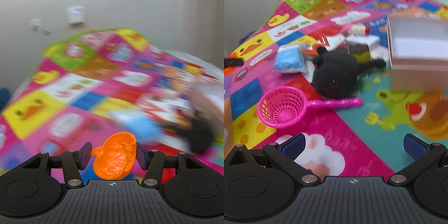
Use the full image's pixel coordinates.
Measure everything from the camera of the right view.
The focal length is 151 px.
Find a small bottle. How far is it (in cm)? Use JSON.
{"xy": [357, 29], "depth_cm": 34.6}
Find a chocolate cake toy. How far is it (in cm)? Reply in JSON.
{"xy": [360, 51], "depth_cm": 26.3}
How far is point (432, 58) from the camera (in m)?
0.185
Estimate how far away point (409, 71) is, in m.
0.204
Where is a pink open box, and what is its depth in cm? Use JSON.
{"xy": [442, 67], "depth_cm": 18.9}
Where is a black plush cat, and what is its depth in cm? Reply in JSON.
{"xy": [336, 75], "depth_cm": 20.4}
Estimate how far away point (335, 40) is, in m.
0.334
